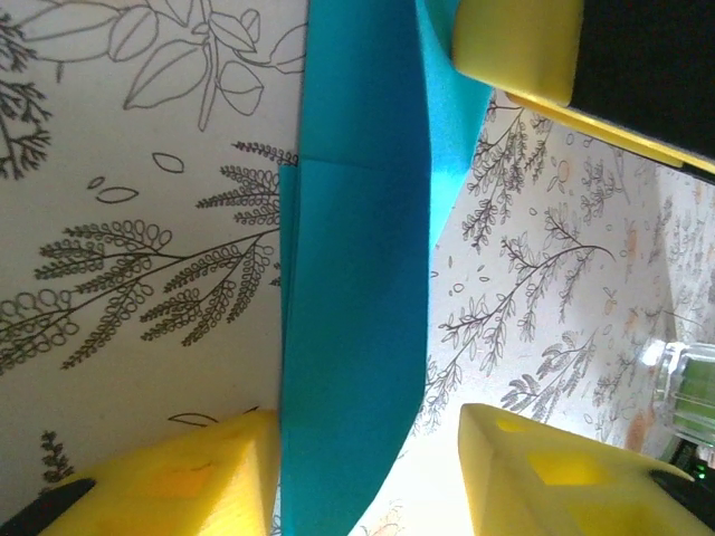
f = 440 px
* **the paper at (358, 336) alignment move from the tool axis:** Left by 0.1 inches; up by 0.7 inches
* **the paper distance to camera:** 3.8 inches
